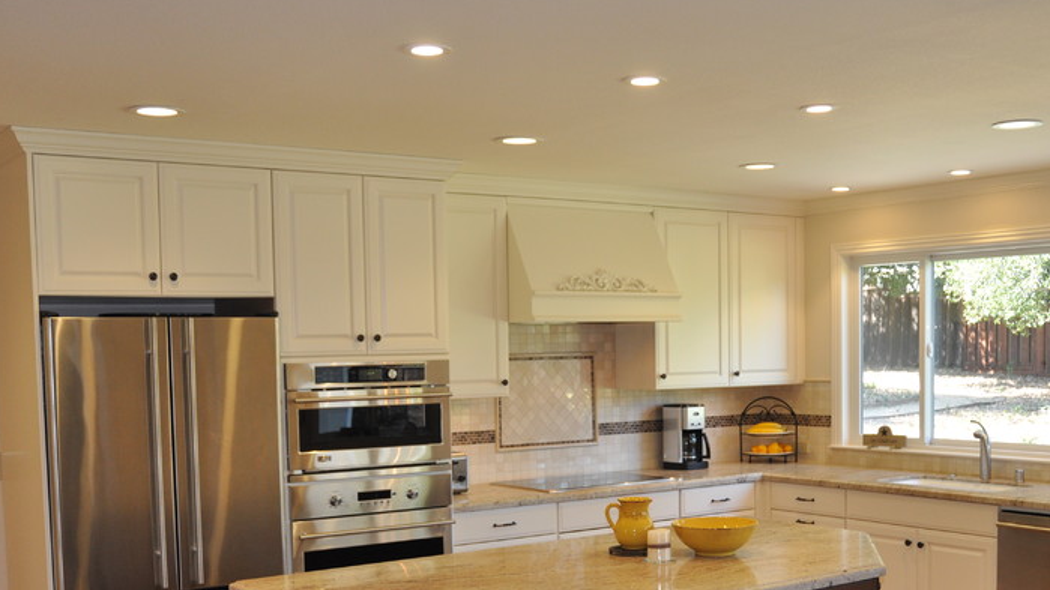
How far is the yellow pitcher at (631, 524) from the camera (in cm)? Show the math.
Endpoints: (629, 496), (629, 551)
True span ~ 18.1 cm
Span in pixels = 551 - 496 = 55 px
Focal length ~ 1190 px
Depth = focal length * true span / span in pixels = 1190 * 18.1 / 55 = 391.6 cm
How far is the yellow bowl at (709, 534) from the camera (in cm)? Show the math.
Endpoints: (671, 526), (756, 526)
True span ~ 27.0 cm
Span in pixels = 756 - 671 = 85 px
Depth = focal length * true span / span in pixels = 1190 * 27.0 / 85 = 378.0 cm
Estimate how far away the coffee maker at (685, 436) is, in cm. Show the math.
Endpoints: (685, 403), (685, 469)
True span ~ 36.0 cm
Span in pixels = 469 - 403 = 66 px
Depth = focal length * true span / span in pixels = 1190 * 36.0 / 66 = 649.1 cm
